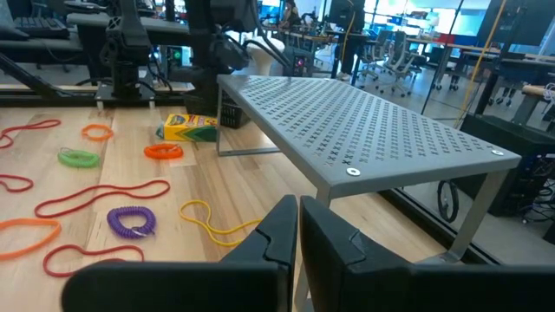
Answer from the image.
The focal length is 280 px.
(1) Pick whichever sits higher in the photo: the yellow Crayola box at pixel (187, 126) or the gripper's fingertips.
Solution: the yellow Crayola box at pixel (187, 126)
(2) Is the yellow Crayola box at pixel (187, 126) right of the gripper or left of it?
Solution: left
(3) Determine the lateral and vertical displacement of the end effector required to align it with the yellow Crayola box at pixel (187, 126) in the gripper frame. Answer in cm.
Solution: 17.3 to the left, 7.3 down
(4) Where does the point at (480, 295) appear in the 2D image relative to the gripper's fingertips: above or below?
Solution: below
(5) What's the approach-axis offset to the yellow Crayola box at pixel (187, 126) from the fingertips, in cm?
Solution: 40.8
